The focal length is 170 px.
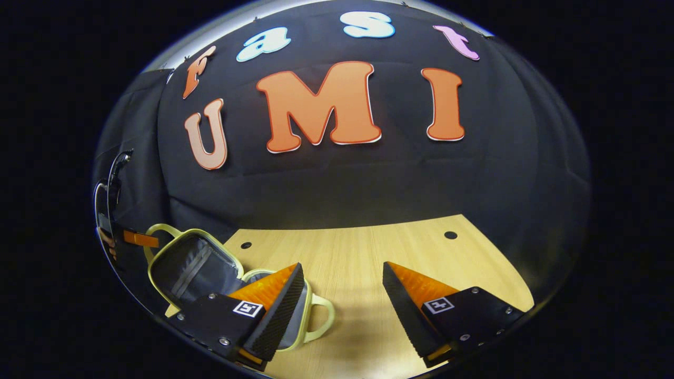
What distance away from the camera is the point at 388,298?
0.335m

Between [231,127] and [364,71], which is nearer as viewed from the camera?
[364,71]

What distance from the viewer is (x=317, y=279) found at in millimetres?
434

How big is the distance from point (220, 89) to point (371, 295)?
0.886 m

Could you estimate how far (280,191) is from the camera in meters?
0.585

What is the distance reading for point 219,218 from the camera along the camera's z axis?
26.40 inches

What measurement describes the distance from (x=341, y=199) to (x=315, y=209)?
0.109m

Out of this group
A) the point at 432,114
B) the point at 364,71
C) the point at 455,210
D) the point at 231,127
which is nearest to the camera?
the point at 364,71

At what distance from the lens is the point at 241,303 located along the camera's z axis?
6.6cm

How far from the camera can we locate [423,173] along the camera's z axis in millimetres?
518

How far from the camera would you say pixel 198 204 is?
2.061 ft

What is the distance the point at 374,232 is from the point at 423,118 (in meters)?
0.486

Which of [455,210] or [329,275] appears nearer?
[329,275]

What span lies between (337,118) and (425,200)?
1.476ft

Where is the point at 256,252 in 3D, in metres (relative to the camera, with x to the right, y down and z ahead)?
(-0.318, 0.258, 0.568)

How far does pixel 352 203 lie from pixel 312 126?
32.5 cm

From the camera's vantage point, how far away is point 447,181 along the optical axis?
1.723ft

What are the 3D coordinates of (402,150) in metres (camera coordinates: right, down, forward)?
(0.201, -0.154, 0.483)

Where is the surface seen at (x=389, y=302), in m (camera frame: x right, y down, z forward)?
(0.126, 0.300, 0.320)

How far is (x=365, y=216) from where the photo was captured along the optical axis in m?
0.626

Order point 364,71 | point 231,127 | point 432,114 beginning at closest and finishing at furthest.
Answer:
point 364,71 → point 432,114 → point 231,127

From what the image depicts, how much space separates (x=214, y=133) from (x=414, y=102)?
0.689 metres

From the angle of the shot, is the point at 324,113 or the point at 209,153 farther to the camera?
the point at 209,153
